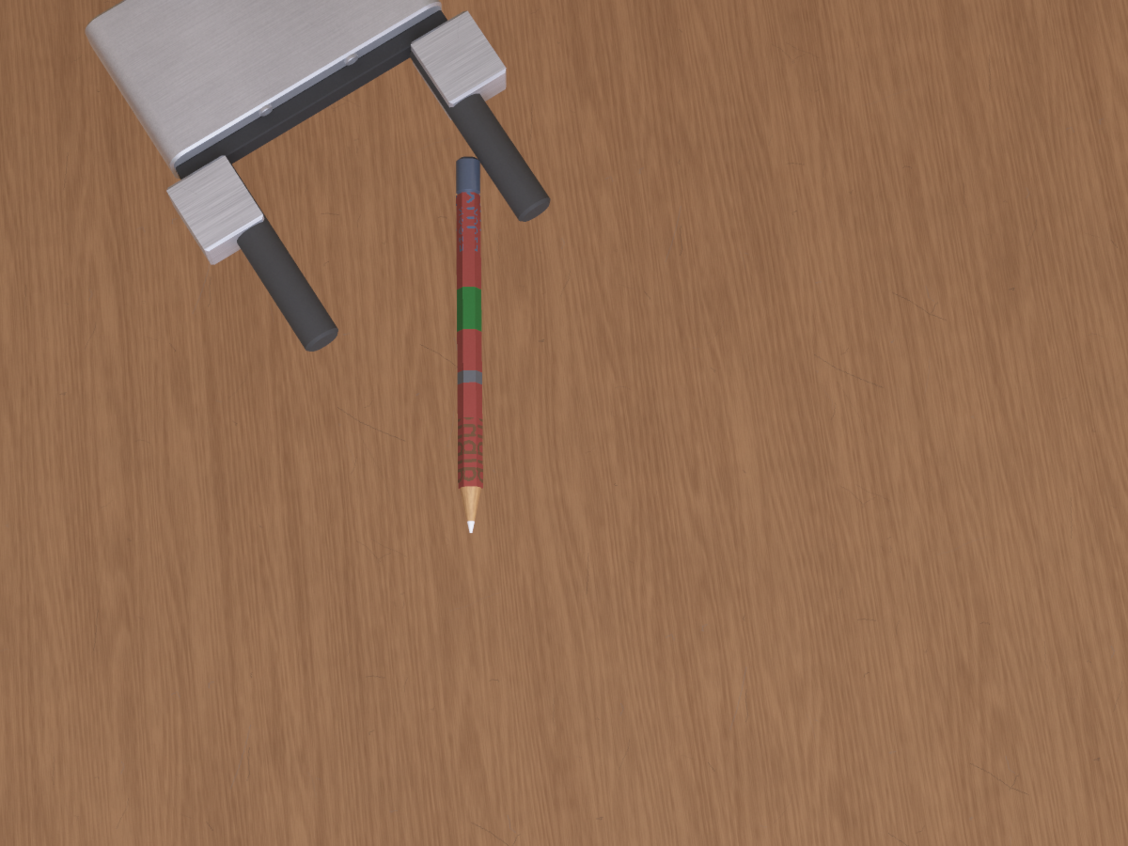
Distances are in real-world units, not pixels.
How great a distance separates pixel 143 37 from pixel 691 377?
105.5cm

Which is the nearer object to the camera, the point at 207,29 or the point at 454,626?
the point at 207,29

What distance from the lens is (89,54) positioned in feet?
6.244

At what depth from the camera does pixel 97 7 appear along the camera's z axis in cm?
191.5

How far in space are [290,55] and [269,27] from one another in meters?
0.013

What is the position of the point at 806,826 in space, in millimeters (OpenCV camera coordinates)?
(177, 294, 1738)

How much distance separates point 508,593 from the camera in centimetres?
178.4

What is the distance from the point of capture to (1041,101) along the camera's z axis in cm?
189.9

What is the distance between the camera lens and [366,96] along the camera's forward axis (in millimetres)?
1895

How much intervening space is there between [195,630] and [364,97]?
0.445 metres

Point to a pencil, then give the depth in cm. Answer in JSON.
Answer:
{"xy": [469, 335], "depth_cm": 79.8}

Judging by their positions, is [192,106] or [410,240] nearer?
[192,106]

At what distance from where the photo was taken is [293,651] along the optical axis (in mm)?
1771

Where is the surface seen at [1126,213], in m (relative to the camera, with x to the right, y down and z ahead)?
(0.441, -0.164, 1.873)

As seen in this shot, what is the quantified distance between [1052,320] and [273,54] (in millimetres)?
1144

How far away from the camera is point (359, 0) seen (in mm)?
814

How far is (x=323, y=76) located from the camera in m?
0.814

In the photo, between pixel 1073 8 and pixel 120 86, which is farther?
pixel 1073 8
